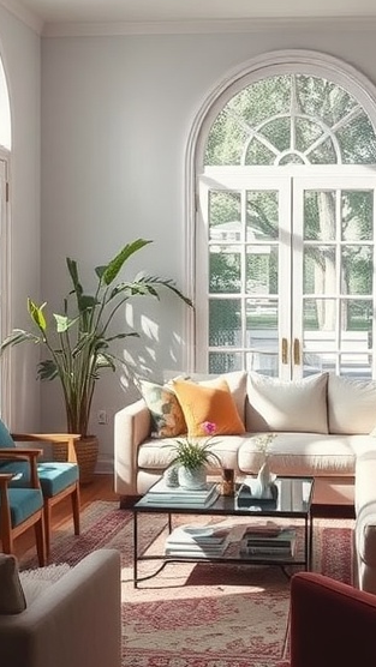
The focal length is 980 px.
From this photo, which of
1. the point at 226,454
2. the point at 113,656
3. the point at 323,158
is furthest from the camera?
the point at 323,158

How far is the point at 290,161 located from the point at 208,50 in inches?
39.0

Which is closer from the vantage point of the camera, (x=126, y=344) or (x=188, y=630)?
(x=188, y=630)

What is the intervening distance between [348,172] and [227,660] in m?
4.24

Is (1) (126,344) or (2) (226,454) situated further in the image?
(1) (126,344)

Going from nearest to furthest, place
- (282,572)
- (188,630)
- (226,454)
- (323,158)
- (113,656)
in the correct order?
(113,656) → (188,630) → (282,572) → (226,454) → (323,158)

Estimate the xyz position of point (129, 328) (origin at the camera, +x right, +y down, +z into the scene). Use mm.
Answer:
(-433, -40, 7248)

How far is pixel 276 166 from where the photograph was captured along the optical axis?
706cm

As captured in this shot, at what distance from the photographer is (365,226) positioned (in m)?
7.01

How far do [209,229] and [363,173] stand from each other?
118cm

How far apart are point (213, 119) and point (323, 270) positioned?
53.6 inches

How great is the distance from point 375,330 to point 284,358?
0.69 meters

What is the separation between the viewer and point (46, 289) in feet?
24.2

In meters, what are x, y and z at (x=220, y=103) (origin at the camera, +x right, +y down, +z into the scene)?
(0.24, -1.67, 7.09)

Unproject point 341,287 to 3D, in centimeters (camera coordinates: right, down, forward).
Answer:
(111, -33, 703)

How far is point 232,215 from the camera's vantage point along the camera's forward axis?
7.13 metres

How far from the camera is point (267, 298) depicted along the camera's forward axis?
7.11 meters

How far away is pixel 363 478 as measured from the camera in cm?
491

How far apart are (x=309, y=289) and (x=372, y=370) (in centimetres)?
74

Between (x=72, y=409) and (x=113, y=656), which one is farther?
(x=72, y=409)

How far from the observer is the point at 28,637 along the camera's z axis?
88.4 inches

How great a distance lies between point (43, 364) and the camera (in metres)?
7.00

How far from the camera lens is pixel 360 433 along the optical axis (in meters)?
6.34
